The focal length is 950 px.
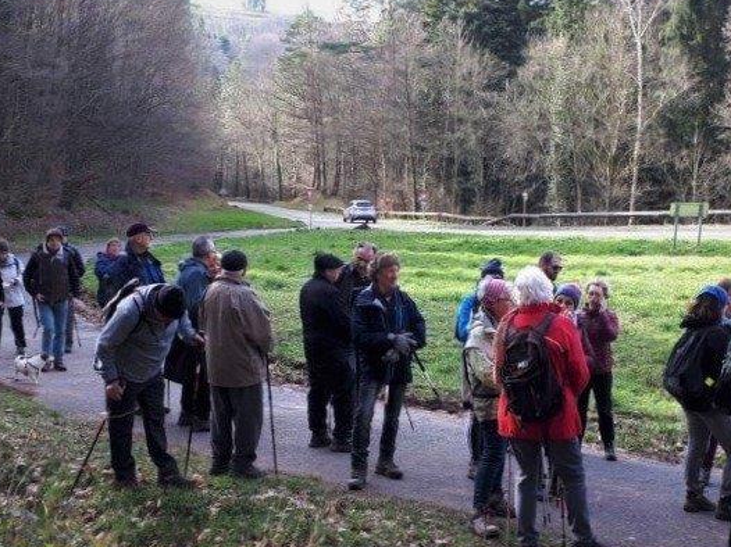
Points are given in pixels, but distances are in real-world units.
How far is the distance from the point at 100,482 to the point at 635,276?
17155 millimetres

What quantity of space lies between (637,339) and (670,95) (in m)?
36.9

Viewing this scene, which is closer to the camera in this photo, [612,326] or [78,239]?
[612,326]

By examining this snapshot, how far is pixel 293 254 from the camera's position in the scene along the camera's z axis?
3367 cm

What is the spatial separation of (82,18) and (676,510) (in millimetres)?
45380

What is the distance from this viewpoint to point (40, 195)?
47670 mm

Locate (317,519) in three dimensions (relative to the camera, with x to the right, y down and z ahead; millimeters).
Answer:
(-391, 2042, 7881)

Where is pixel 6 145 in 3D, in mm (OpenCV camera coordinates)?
(-15539, -5559, 42728)

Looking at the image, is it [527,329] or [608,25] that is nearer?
[527,329]

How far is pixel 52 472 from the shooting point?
8768mm

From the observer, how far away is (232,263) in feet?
30.2

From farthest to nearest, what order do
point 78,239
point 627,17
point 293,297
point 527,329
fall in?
point 627,17 → point 78,239 → point 293,297 → point 527,329

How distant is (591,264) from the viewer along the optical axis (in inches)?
1051

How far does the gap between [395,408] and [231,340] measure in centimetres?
186

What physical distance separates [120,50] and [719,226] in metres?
32.6

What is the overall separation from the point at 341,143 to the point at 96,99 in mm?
29539

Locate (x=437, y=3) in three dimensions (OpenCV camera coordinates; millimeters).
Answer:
(5022, -18710, 66502)

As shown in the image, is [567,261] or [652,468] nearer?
[652,468]

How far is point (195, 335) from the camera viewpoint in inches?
400

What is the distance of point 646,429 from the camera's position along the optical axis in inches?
455

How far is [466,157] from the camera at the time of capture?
6332 centimetres

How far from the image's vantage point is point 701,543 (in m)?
7.82

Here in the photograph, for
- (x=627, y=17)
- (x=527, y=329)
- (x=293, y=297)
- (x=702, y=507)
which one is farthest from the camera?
(x=627, y=17)
